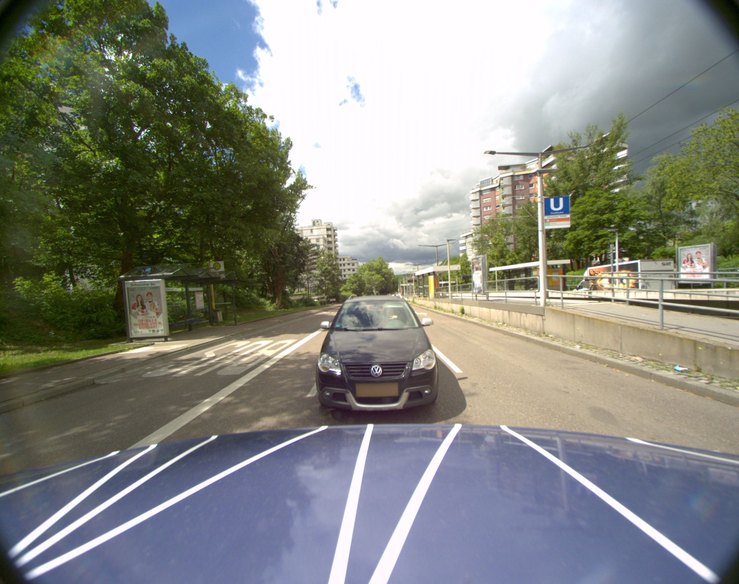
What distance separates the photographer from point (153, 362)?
6.59 m

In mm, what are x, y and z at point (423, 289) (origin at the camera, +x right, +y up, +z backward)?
(5771, 637, -28428)

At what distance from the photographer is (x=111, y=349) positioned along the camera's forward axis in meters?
8.54

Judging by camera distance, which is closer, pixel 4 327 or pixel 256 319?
pixel 4 327

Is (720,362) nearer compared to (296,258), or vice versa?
(720,362)

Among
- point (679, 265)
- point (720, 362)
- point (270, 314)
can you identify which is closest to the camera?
point (720, 362)

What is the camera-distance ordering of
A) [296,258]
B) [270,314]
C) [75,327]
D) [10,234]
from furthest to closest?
[296,258], [270,314], [75,327], [10,234]

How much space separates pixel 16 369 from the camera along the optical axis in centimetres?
636

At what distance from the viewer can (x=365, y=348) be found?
3516 millimetres

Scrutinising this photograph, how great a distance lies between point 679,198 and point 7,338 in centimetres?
4379

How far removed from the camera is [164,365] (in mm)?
6733

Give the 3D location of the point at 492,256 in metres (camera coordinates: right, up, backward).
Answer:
(24.85, 7.88, -53.00)

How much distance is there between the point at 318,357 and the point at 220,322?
13.0 m

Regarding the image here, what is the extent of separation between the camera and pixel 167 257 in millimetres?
14536

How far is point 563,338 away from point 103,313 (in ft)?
61.7

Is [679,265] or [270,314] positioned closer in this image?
[679,265]

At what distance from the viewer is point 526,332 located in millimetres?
8423

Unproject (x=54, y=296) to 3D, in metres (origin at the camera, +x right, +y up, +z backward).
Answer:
(-15.01, -0.06, -12.30)

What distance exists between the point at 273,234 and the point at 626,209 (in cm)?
4467

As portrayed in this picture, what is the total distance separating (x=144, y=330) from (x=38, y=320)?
19.7ft

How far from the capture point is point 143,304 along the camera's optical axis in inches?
356

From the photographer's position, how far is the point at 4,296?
11.0 meters

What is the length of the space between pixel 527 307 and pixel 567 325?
2639 mm
